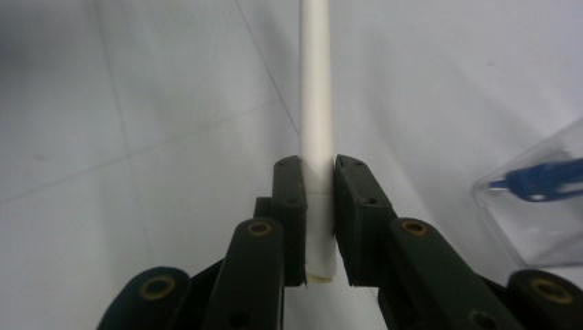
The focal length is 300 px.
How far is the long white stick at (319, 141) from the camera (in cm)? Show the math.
Real size ≈ 1.0 cm
Edges: (300, 141), (333, 141)
Size in pixels = 333 - 300 = 33 px
Distance from the camera = focal length × real size / size in pixels = 300 × 1.0 / 33 = 9.1 cm
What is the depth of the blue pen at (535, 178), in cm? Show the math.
Real size ≈ 1.5 cm
Edges: (534, 166), (538, 201)
Size in pixels = √((538 - 534)² + (201 - 166)²) = 35 px
Distance from the camera = focal length × real size / size in pixels = 300 × 1.5 / 35 = 12.9 cm
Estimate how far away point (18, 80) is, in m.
0.182
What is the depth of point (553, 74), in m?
0.174
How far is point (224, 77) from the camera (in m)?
0.180
